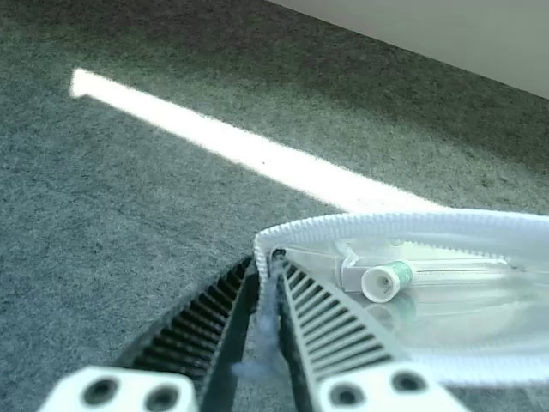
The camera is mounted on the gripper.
Quick check: how far is the spot at pixel (202, 115) from the spot at pixel (32, 32), in centimetres? Tell me briefly. Best guess: 17.5cm.
How far into the scene is the spot at pixel (385, 188), counting from the camera, in centimetres? Tell me briefly. Estimated at 32.1cm.
How far off is the spot at pixel (202, 115) from whoever took this picture, in centimetres? Tell me briefly. Close to 33.0cm.
